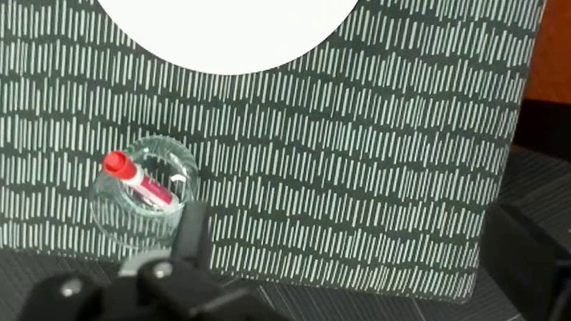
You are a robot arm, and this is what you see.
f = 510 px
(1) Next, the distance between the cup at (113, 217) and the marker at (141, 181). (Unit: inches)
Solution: 3.9 in
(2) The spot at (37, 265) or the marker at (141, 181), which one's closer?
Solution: The marker at (141, 181)
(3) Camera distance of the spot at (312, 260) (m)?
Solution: 0.510 m
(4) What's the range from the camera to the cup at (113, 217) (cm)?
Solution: 47.3 cm
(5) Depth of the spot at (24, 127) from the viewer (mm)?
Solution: 450 mm
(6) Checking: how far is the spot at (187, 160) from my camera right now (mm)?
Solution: 468 mm
